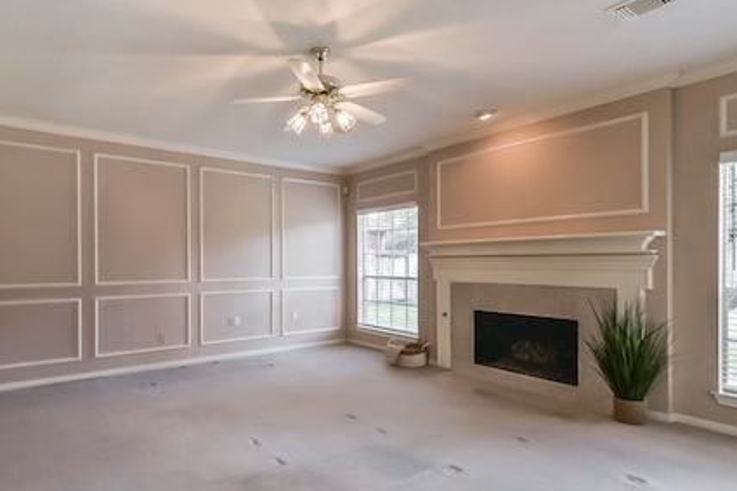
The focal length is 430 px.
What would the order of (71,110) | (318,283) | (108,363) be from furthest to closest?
(318,283)
(108,363)
(71,110)

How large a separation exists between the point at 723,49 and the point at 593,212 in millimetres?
1359

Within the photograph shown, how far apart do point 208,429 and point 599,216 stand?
3669 mm

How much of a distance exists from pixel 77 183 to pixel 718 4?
517 cm

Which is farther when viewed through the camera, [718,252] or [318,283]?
[318,283]

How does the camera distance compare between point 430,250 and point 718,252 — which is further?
point 430,250

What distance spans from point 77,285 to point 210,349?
1.72 meters

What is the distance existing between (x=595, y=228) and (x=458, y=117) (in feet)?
5.18

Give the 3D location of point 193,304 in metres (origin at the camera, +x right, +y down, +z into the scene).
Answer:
(-2.16, 0.72, 4.95)

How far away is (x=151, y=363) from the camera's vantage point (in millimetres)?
4595

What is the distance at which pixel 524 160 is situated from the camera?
4543mm

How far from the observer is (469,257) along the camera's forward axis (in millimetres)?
4906

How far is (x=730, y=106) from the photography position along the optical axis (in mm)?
3520

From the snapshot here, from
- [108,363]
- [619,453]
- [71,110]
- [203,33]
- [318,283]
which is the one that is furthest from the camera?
[318,283]

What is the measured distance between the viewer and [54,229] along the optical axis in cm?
395

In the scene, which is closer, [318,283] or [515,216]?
[515,216]

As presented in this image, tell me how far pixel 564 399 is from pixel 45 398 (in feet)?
15.3

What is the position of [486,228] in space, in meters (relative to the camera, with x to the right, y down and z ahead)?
(1.20, -0.18, 4.84)

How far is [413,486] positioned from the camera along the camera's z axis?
241 cm

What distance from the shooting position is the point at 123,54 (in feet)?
8.70

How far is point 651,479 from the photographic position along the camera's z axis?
269 cm

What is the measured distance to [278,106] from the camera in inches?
148

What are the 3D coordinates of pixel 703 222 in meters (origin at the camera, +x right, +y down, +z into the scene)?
(2.41, -0.16, 3.62)
